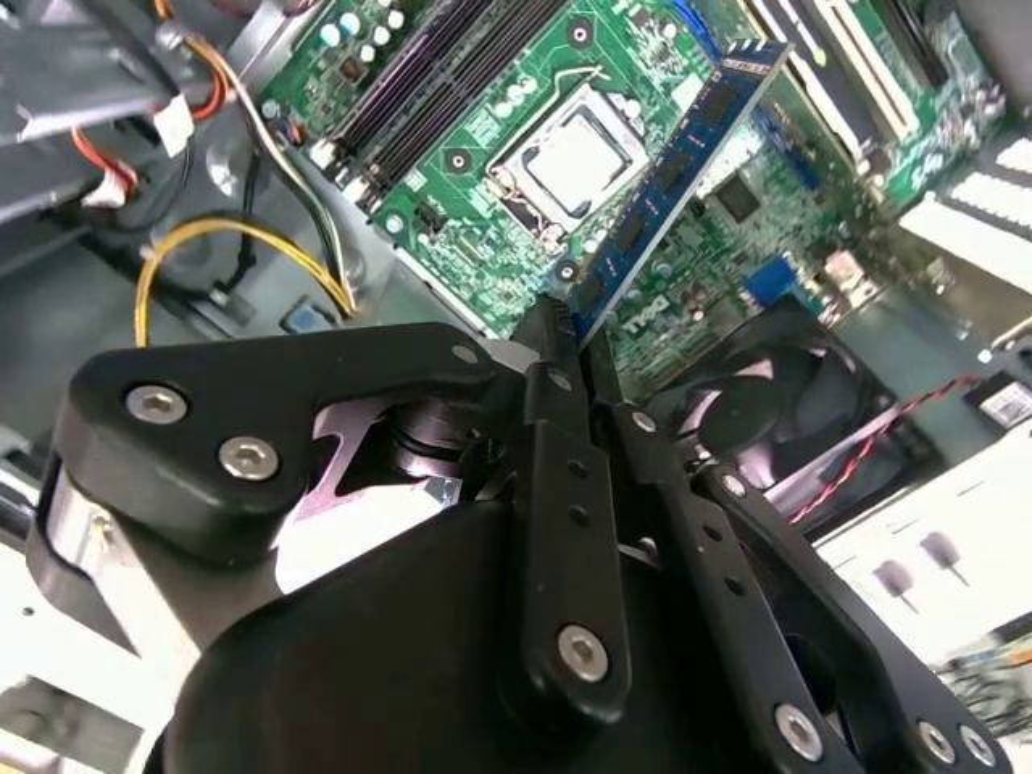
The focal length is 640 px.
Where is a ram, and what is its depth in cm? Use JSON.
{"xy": [678, 170], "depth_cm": 15.0}
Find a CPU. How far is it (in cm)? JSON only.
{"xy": [568, 162], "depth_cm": 28.8}
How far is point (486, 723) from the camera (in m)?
0.062
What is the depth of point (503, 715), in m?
0.063
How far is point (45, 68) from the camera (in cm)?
18.2
